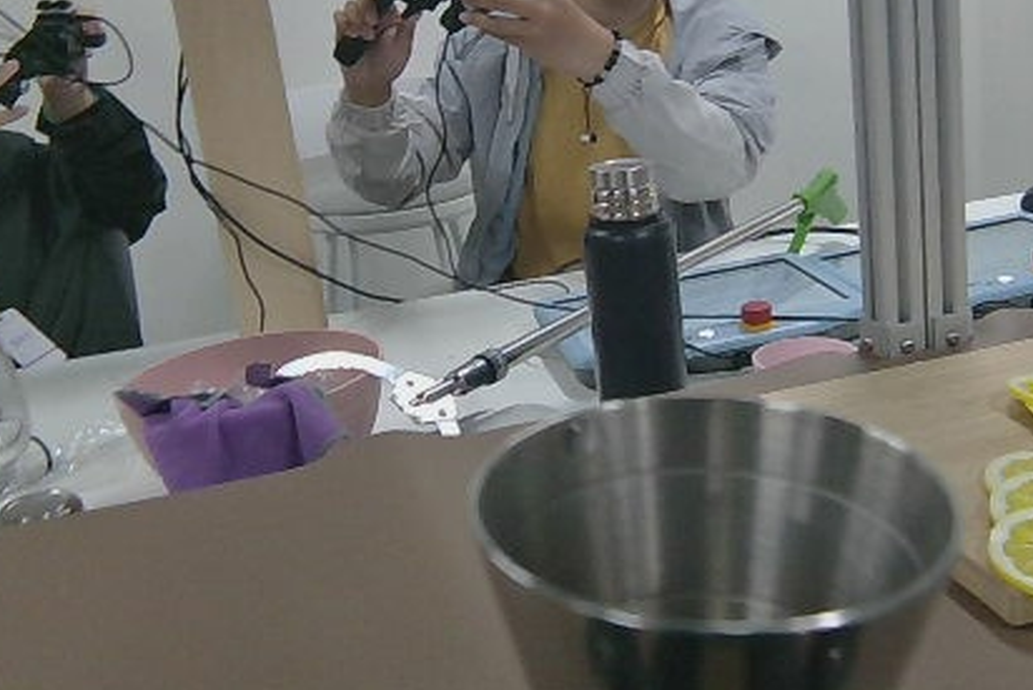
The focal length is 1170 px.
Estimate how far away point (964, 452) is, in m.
0.578
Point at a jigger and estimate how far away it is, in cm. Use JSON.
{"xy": [700, 628], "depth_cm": 14.4}
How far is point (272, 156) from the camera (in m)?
1.218
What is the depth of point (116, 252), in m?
1.534
